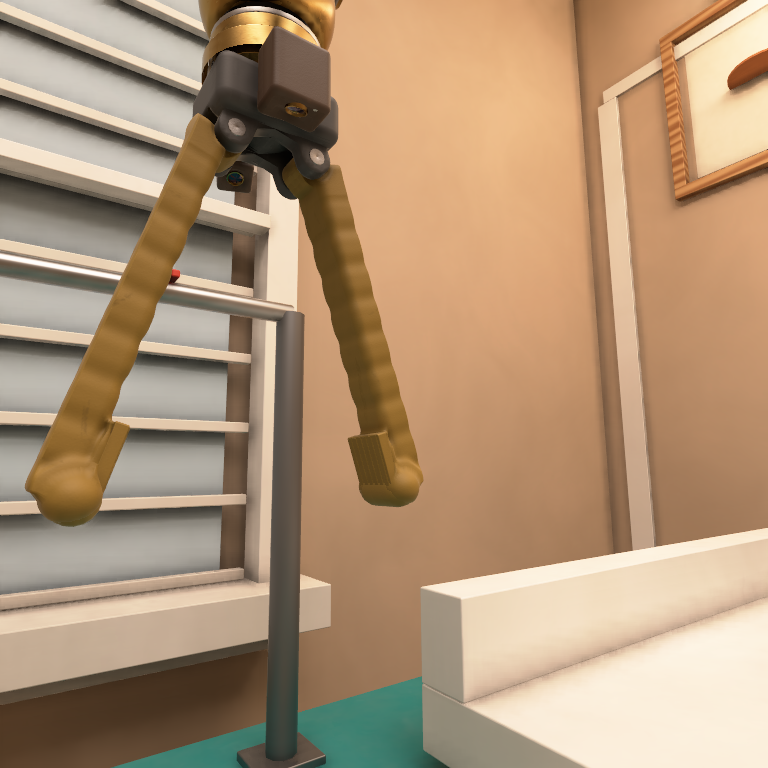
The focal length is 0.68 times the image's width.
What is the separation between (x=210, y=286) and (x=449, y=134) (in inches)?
30.33

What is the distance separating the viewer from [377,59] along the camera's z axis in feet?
3.894

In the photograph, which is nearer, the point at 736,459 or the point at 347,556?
the point at 347,556

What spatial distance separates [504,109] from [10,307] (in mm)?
1270

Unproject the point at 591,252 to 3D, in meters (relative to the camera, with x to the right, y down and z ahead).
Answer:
(0.620, -0.393, 1.589)

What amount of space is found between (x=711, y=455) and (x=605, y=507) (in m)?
0.306

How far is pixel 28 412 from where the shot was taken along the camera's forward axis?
68.4cm

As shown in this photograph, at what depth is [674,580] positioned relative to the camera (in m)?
0.699

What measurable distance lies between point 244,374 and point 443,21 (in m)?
1.065

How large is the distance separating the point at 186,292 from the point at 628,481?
1285 millimetres

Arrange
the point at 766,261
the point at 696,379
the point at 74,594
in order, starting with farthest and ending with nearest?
the point at 696,379
the point at 766,261
the point at 74,594

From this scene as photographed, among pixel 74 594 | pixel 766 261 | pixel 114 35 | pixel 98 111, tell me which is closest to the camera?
pixel 74 594

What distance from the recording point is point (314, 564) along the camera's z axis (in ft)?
3.069

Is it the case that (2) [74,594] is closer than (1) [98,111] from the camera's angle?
Yes

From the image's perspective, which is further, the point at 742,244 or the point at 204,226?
the point at 742,244

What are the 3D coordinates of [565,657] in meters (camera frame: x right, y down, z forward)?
(0.190, 0.286, 0.556)

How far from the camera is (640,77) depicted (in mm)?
1498

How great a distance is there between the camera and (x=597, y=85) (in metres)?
1.623

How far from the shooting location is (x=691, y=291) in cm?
134.3

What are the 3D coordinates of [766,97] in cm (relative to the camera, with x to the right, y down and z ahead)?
(89.2, -66.8, 124.0)

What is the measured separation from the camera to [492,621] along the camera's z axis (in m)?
0.504

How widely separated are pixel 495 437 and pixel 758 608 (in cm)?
58.1

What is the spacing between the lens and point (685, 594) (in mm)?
710
